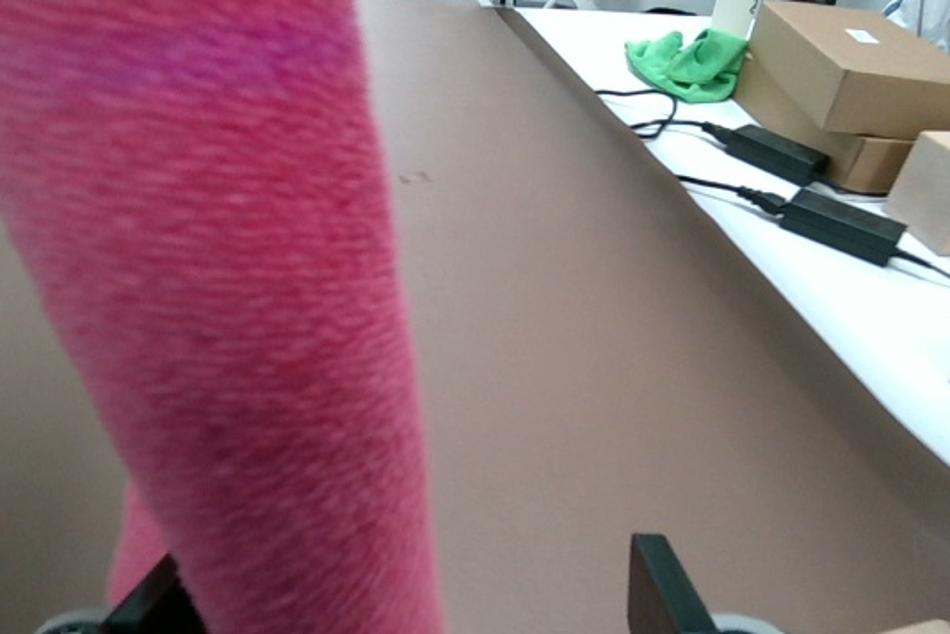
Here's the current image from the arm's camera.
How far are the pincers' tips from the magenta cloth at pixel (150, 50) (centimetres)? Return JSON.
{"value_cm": 12.5}
